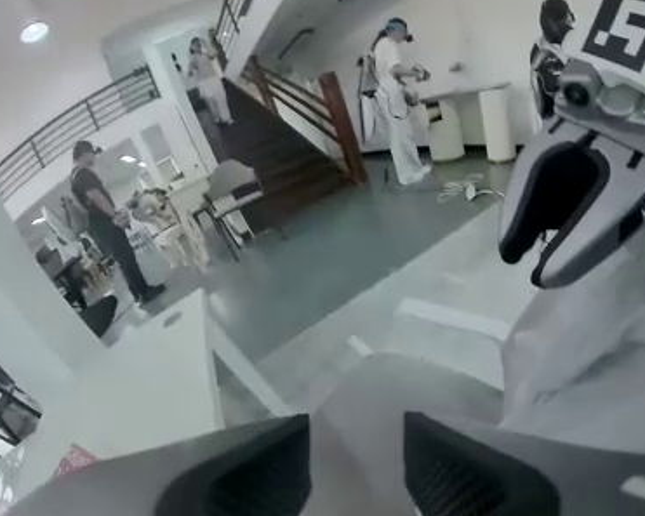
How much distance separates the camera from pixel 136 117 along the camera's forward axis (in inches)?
187.26

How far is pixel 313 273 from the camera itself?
1.680 meters

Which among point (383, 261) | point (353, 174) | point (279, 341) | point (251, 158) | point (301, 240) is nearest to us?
point (279, 341)

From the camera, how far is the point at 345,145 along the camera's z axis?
3.062 meters

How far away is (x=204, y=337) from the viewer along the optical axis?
47.5cm

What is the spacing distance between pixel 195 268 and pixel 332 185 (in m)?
1.893

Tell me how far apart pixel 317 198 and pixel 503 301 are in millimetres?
2559

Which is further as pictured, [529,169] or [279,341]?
[279,341]

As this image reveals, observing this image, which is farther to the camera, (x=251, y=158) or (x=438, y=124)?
(x=251, y=158)

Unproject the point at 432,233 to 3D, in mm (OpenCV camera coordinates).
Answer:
(683, -164, 1556)

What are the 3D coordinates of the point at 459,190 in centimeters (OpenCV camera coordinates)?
(112.7, -59.3, 198.9)

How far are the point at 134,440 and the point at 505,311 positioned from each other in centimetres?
117.6

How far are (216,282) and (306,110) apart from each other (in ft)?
9.322

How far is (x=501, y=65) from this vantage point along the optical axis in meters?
2.032

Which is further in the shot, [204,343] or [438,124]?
[438,124]

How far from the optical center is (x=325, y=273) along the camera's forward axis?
1625 millimetres

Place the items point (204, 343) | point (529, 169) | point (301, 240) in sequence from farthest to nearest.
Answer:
point (301, 240) → point (204, 343) → point (529, 169)

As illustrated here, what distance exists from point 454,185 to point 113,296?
2643 millimetres

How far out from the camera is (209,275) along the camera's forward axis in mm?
2390

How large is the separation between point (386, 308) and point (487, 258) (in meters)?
0.589

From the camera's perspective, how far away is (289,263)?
1.937 m

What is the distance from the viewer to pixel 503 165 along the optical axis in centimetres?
215.2

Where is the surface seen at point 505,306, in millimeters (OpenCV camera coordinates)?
(744, 187, 901)
